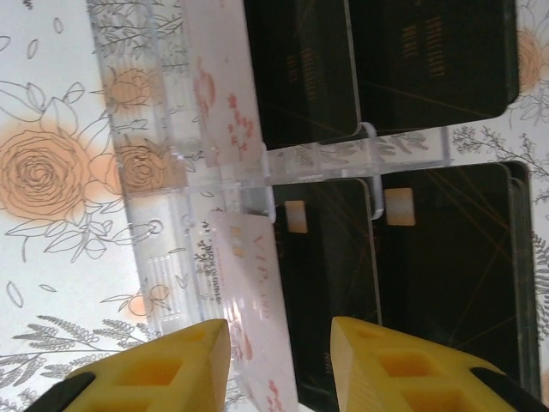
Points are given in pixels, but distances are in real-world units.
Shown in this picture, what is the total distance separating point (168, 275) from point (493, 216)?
14.5cm

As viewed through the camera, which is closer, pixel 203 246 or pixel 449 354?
pixel 449 354

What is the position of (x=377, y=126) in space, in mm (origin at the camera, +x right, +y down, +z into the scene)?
(30, -23, 98)

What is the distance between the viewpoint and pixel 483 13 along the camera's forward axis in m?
0.080

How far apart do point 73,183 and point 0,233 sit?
38 millimetres

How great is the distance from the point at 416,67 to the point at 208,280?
13.7 cm

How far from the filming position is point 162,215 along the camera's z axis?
16.8cm

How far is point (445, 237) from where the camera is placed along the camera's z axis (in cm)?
9.0

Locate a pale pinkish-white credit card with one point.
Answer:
(248, 283)

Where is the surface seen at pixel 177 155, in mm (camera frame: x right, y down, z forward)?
(-50, -25, 167)

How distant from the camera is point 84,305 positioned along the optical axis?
162 mm

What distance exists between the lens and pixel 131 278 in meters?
0.167

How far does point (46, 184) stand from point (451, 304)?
0.562 ft

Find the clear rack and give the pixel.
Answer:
[171, 171]

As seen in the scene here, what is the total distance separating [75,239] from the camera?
0.521 feet

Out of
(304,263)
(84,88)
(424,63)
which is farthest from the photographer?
(84,88)

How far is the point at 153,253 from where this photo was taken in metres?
0.168

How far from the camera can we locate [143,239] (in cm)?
16.7

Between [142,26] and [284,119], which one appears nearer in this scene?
[284,119]

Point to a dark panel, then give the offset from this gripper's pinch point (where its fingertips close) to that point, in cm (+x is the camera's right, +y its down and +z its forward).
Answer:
(331,283), offset (1.6, -1.1, 1.2)
